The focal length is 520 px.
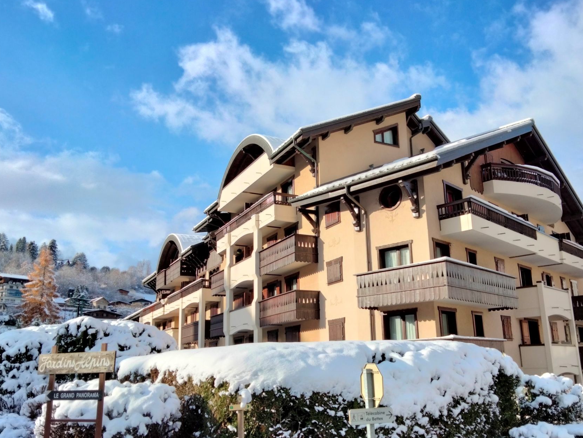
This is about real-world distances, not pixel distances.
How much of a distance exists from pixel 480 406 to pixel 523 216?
19226 millimetres

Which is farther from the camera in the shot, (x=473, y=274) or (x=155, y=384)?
(x=473, y=274)

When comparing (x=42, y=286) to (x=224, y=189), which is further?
(x=42, y=286)

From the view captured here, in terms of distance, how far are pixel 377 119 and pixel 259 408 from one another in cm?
1869

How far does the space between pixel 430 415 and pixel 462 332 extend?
11647 mm

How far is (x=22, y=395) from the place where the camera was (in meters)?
18.4

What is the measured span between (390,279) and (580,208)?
18.6m

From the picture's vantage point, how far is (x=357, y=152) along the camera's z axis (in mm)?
25115

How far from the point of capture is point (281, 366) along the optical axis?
31.9 feet

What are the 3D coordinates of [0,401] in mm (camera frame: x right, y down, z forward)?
(-10521, 6609, 19033)

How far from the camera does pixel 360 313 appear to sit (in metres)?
21.4

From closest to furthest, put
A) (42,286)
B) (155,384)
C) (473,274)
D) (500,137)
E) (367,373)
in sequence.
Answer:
1. (367,373)
2. (155,384)
3. (473,274)
4. (500,137)
5. (42,286)

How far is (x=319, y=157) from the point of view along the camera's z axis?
24.4 metres

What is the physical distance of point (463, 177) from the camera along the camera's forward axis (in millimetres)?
23427

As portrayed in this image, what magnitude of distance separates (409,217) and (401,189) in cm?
131

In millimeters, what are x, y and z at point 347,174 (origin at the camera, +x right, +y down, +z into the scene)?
(2659, -2106, 24696)

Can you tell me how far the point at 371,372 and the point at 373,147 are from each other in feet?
62.0

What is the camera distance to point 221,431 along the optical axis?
9.60 metres

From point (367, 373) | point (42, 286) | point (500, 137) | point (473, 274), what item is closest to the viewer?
point (367, 373)

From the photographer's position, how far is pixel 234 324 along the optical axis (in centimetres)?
2941

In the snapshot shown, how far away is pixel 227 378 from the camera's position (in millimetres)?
9833

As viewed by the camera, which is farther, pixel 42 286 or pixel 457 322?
pixel 42 286

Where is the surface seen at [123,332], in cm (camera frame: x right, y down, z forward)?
(-653, 441, 2031)
